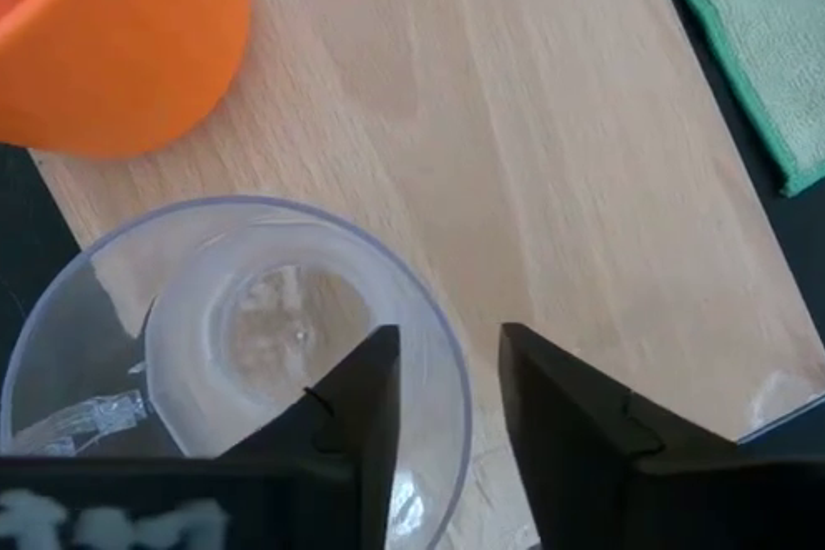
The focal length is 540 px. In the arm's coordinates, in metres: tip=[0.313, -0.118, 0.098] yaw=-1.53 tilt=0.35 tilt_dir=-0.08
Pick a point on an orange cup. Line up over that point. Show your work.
Orange cup: at (52, 50)
Where the gripper would land: (419, 311)
Gap right in the picture: about -0.061 m
Gap up in the picture: about 0.048 m
Picture right, in the arm's axes = (cos(yaw), sin(yaw)) = (cos(-1.53), sin(-1.53)) = (0.041, -0.999)
Picture up, in the arm's axes = (-sin(yaw), cos(yaw)) = (0.999, 0.041)
Move = gap right * picture right + gap up * picture up = -0.061 * (0.041, -0.999) + 0.048 * (0.999, 0.041) = (0.045, 0.063) m
Goal = tip + move = (0.313, -0.118) + (0.045, 0.063) = (0.358, -0.055) m
Distance to move = sqrt(0.045^2 + 0.063^2) = 0.077 m
Lined up before moving (within 0.02 m)? 0.077 >= 0.02, so no
